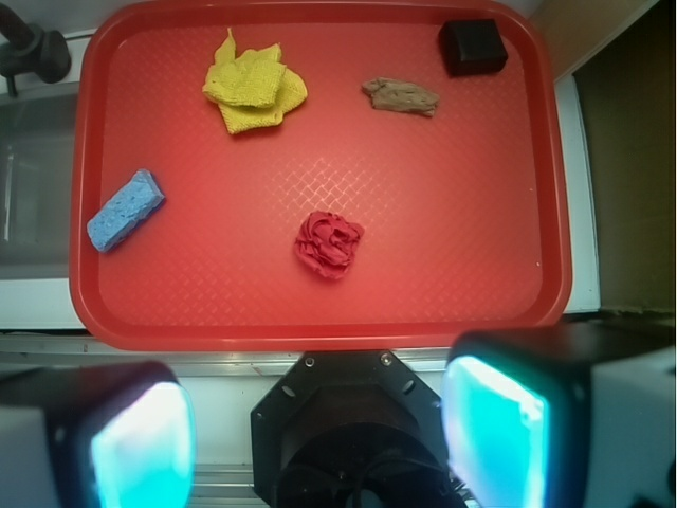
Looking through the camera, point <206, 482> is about 0.281m away.
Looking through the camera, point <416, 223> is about 0.292m away.
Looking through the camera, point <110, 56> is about 0.296m away.
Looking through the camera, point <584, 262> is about 0.300m away.
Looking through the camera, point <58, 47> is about 0.287m away.
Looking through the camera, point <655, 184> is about 0.241m away.
